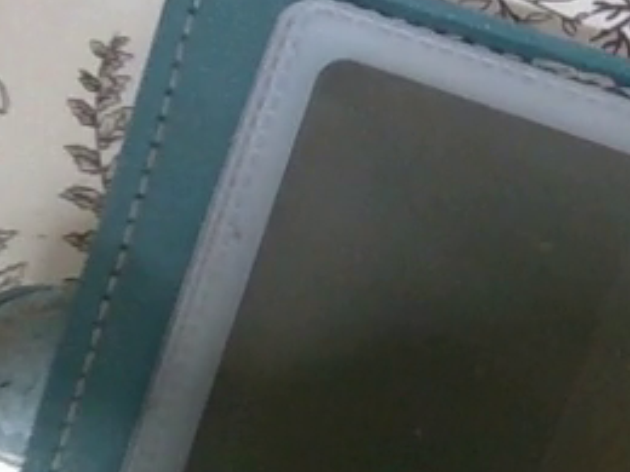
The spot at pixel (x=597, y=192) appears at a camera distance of 0.089 metres.
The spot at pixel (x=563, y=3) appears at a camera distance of 0.100 metres.
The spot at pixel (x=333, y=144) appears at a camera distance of 0.095 metres.
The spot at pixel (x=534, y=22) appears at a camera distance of 0.101 metres.
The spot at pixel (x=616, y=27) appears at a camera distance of 0.100 metres.
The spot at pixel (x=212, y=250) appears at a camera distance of 0.099 metres.
